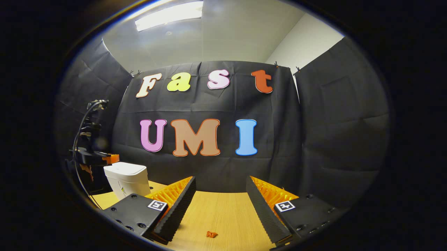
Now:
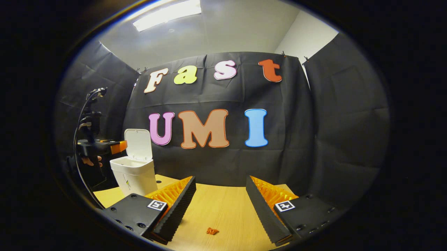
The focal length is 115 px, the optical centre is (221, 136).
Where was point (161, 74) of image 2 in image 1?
[154, 79]
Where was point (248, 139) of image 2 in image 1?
[239, 148]
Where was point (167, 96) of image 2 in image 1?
[159, 102]
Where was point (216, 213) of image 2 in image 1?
[211, 219]
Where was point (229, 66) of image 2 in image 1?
[222, 76]
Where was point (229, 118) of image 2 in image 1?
[220, 127]
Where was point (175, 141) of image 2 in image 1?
[167, 148]
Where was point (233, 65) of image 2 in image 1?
[226, 75]
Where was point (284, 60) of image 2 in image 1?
[276, 70]
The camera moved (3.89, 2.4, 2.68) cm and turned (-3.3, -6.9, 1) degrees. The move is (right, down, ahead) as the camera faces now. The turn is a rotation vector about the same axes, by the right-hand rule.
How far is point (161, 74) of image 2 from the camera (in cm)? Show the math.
Match in image 1: (154, 79)
Lens distortion: too large to triangulate
Depth ≈ 92.5 cm
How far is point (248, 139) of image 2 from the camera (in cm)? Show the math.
Match in image 1: (239, 148)
Lens distortion: small
With the camera's turn undone = (239, 148) rotated by (3.3, 6.9, -1) degrees = (254, 141)
Parallax in x = 254 - 248 = 6 px, too small to triangulate
Depth ≈ 76.9 cm
